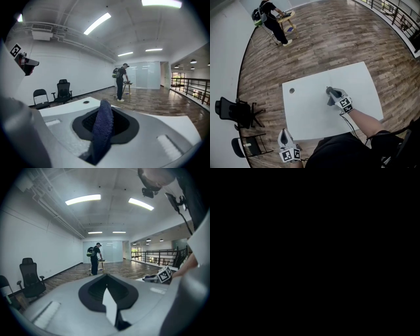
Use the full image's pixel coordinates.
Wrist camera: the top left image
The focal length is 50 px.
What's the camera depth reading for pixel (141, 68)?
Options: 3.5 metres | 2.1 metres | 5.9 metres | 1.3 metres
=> 3.5 metres
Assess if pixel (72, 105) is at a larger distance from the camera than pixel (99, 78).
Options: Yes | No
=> No
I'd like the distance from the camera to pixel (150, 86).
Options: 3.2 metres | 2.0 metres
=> 3.2 metres
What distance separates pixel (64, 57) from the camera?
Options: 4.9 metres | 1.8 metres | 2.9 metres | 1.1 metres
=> 1.8 metres
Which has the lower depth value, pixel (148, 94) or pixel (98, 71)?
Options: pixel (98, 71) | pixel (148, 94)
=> pixel (148, 94)
